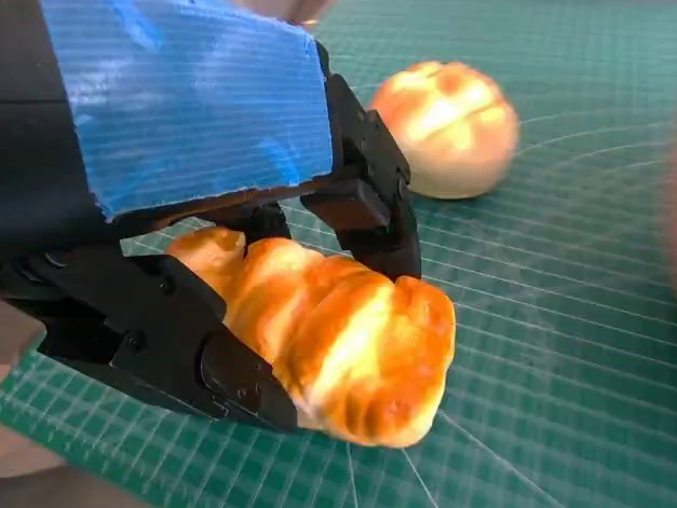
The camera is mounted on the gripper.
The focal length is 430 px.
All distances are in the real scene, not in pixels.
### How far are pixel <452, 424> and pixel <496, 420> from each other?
1.6 centimeters

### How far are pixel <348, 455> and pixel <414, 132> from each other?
13.6 centimeters

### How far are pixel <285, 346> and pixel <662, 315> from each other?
15.9 centimeters

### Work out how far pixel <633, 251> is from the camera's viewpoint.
19.3 centimeters

